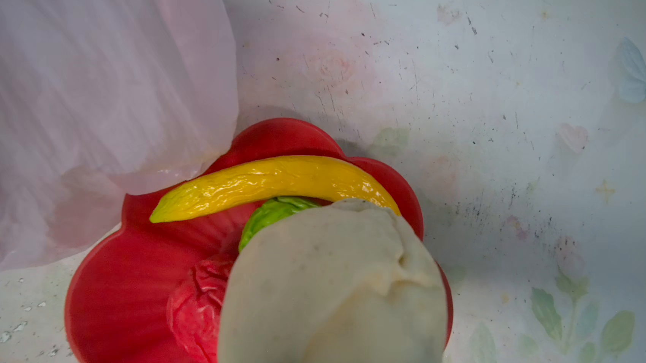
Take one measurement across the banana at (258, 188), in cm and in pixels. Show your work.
True span ≈ 14.5 cm
Opposite edges: (170, 191), (380, 184)
Span in pixels = √((380 − 170)² + (191 − 184)²) = 210 px
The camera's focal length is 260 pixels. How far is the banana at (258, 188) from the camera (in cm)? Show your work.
Distance = focal length × true span / span in pixels = 260 × 14.5 / 210 = 18.0 cm
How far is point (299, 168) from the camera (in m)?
0.174
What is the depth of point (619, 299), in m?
0.276
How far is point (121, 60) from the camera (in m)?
0.091
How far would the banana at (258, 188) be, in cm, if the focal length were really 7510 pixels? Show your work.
Distance = focal length × true span / span in pixels = 7510 × 14.5 / 210 = 518.5 cm
